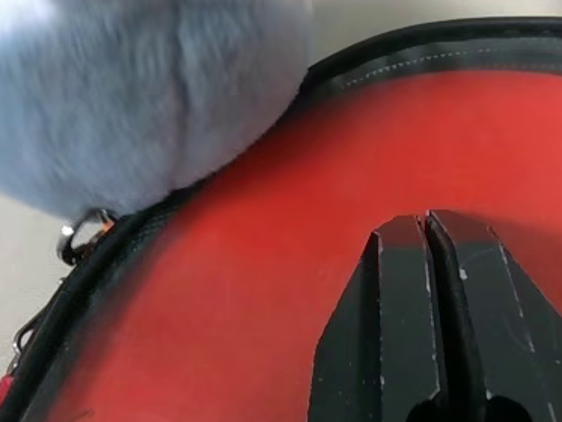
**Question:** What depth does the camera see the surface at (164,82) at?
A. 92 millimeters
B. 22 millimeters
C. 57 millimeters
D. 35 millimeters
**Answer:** A

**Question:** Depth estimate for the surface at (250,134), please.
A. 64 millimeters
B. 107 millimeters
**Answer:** B

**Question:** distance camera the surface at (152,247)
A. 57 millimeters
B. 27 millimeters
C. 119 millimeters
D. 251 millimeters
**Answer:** C

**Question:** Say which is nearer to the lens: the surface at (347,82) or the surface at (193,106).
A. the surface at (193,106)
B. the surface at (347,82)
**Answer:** A

